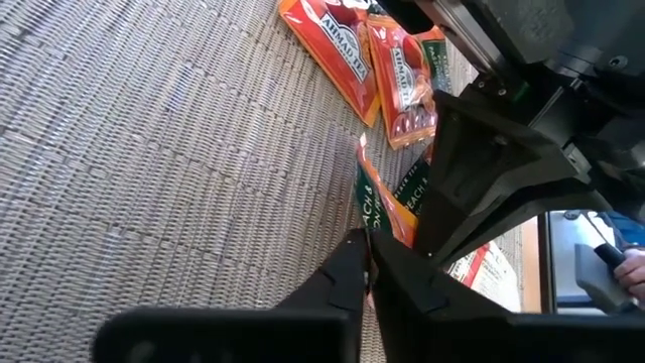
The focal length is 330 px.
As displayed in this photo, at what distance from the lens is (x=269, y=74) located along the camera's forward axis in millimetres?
120

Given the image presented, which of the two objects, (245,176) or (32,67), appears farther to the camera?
(245,176)

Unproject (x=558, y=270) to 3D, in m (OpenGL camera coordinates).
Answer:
(0.211, -0.078, -0.292)

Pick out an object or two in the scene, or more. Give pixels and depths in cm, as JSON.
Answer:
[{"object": "orange sachet", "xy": [375, 203], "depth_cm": 13.8}]

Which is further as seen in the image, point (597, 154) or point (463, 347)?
point (597, 154)

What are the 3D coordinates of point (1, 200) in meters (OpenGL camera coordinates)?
(-0.068, -0.003, -0.068)

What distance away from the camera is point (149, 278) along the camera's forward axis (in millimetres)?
84

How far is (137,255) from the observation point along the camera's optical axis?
0.273 ft

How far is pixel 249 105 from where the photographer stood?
0.368 feet

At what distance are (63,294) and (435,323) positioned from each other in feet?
0.259

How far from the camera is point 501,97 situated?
0.412ft

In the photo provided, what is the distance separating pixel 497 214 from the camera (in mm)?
151

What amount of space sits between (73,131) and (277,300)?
0.075 m

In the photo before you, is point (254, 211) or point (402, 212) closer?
point (254, 211)

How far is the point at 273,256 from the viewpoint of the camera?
10.9 centimetres

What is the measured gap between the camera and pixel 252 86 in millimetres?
114

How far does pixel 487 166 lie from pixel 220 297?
115 mm
